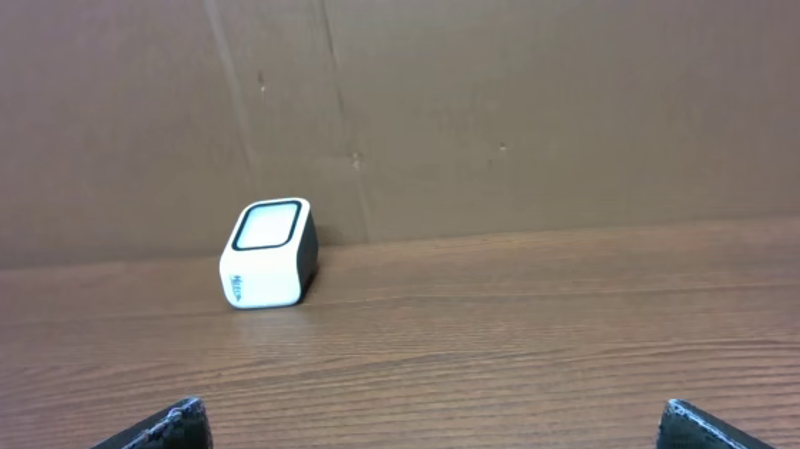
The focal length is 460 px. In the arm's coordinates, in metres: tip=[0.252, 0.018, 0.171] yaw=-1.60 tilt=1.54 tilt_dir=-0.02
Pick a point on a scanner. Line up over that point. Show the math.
Scanner: pixel (271, 253)
Spot straight below the gripper: below the picture
Error right in the picture ≈ -0.194 m
Error up in the picture ≈ 0.385 m
Picture right, in the arm's axes = (cos(yaw), sin(yaw)) = (cos(-1.60), sin(-1.60)) = (-0.029, -1.000)
Picture up, in the arm's axes = (-sin(yaw), cos(yaw)) = (1.000, -0.029)
Move = error right · picture right + error up · picture up = -0.194 · (-0.029, -1.000) + 0.385 · (1.000, -0.029) = (0.391, 0.183) m
Target = tip + move = (0.252, 0.018) + (0.391, 0.183) = (0.643, 0.201) m
Length of the move = √(0.391² + 0.183²) = 0.432 m
Already lined up (within 0.02 m)? 0.432 ≥ 0.02, so no
